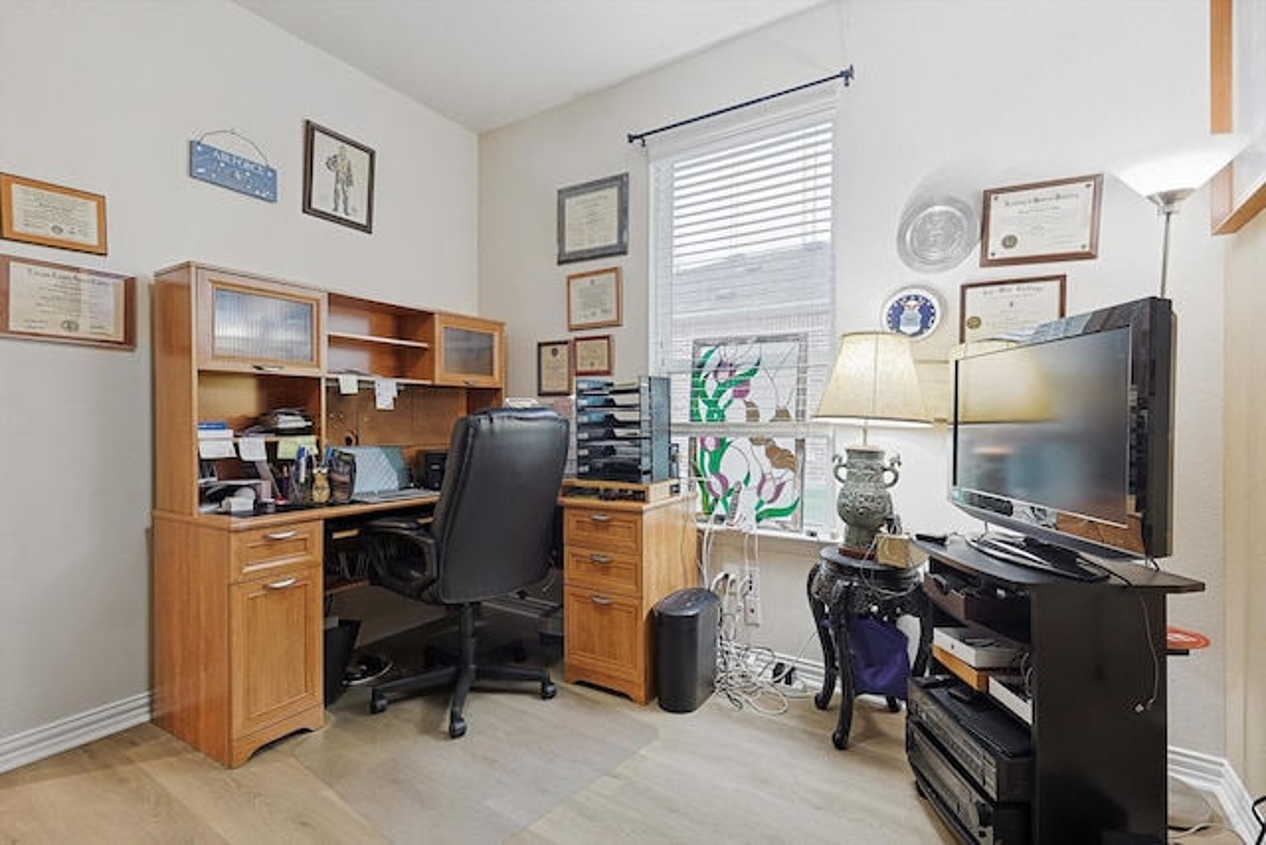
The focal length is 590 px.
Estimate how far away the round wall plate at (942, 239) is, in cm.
223.4
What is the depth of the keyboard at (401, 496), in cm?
267.7
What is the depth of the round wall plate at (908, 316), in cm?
227.0
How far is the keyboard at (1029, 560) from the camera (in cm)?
153.2
